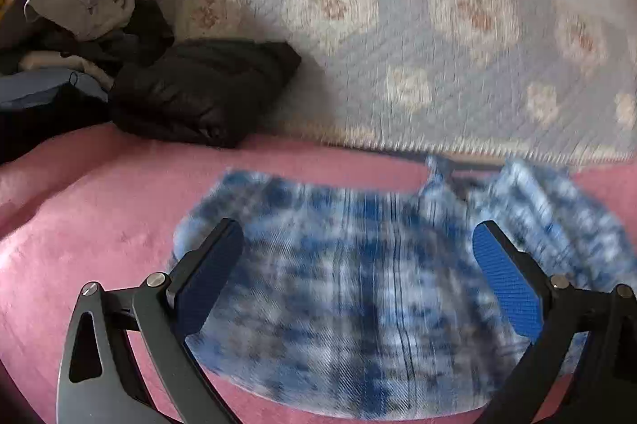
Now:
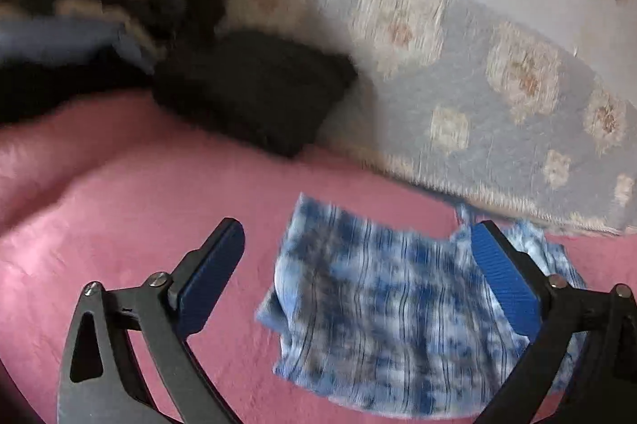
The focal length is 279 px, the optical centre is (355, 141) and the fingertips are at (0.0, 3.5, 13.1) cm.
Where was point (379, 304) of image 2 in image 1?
[304, 266]
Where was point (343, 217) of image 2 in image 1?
[273, 181]
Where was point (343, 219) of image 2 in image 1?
[273, 183]
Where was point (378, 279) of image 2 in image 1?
[304, 237]
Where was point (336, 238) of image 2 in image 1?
[259, 200]
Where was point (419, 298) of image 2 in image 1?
[361, 255]
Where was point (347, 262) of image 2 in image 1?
[268, 222]
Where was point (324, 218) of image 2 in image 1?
[247, 183]
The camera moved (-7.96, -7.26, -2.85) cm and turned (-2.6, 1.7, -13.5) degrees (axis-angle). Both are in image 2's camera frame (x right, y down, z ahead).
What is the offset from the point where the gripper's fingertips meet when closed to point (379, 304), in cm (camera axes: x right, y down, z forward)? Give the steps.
Same point in image 1: (304, 266)
Lens distortion: too large to triangulate
Estimated depth ≈ 21.2 cm
Right of the camera ≈ 2.1 cm
Down from the camera ≈ 14.2 cm
From the fingertips = (right, down, depth) − fingertips = (2.1, 14.2, 21.2) − (0.0, 3.5, 13.1) = (2.1, 10.7, 8.1) cm
Is that point where the fingertips would close? no
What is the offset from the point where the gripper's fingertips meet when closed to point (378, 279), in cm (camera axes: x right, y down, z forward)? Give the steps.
Same point in image 1: (304, 237)
Lens distortion: noticeable, but triangulation still works here
Corrected for the turn = (304, 237) rotated by (2.6, -1.7, 13.5) degrees = (277, 208)
Shift in x = 277 − 378 = -101 px
Pixels from centre = 277 − 355 = -78 px
Depth = (focal length × move right − pixels from centre × move ahead) ÷ shift = (279 × (-7.96) − (-78) × (-2.85)) ÷ (-101) = (-2220.84 − 222.3) ÷ (-101) = -2443.14 ÷ (-101) = 24.2 cm
Right of the camera ≈ 2.2 cm
Down from the camera ≈ 13.2 cm
From the fingertips = (right, down, depth) − fingertips = (2.2, 13.2, 24.2) − (0.0, 3.5, 13.1) = (2.2, 9.7, 11.1) cm
Is that point where the fingertips would close? no
